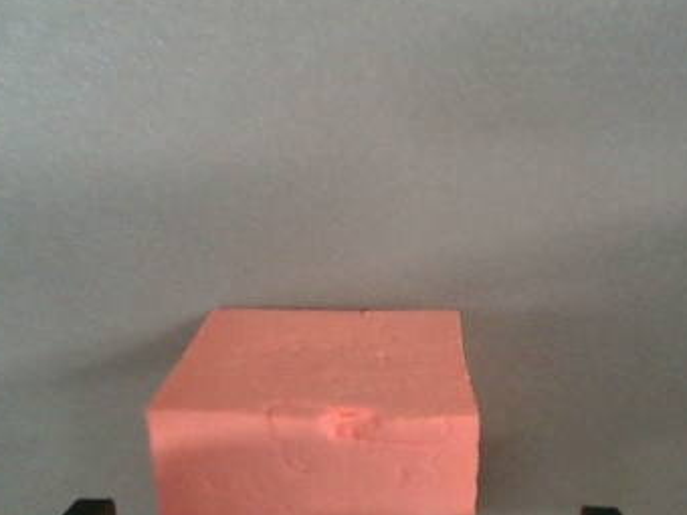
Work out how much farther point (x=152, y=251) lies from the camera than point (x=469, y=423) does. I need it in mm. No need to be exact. About 56 mm.
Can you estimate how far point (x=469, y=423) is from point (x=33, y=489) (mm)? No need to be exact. About 135 mm.
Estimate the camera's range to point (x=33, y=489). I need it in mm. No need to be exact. About 217 mm.
